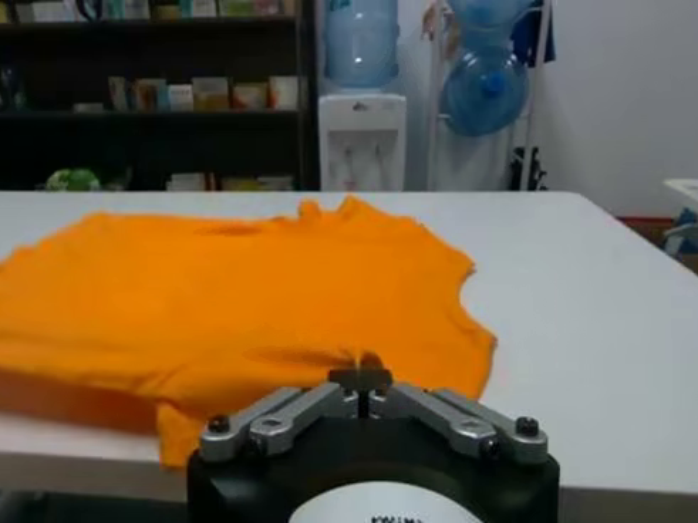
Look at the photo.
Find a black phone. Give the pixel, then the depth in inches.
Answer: This image doesn't seem to have a black phone in it.
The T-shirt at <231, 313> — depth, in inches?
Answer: ~16.4 in
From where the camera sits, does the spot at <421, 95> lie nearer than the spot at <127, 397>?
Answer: nope
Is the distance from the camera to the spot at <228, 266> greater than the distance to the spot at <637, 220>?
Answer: nope
